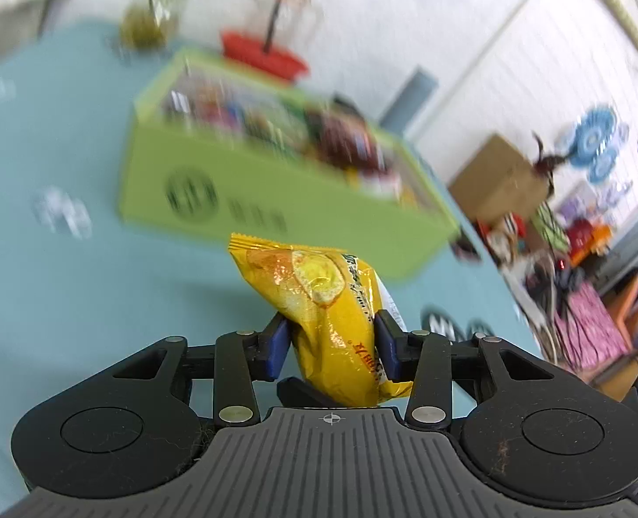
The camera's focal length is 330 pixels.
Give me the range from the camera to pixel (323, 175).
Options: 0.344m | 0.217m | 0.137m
0.217m

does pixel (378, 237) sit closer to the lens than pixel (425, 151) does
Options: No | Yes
Yes

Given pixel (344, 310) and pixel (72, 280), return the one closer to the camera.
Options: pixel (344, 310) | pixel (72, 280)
pixel (344, 310)

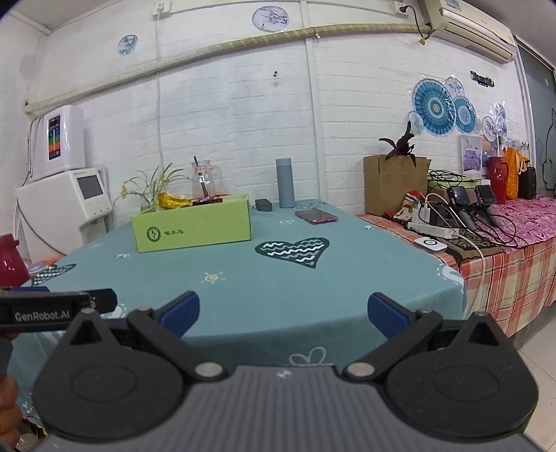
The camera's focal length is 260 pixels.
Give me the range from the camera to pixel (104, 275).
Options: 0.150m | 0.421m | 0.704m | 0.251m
0.421m

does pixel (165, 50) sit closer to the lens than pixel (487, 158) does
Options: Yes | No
Yes

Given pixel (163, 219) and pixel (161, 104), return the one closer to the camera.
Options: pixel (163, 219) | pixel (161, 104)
pixel (163, 219)

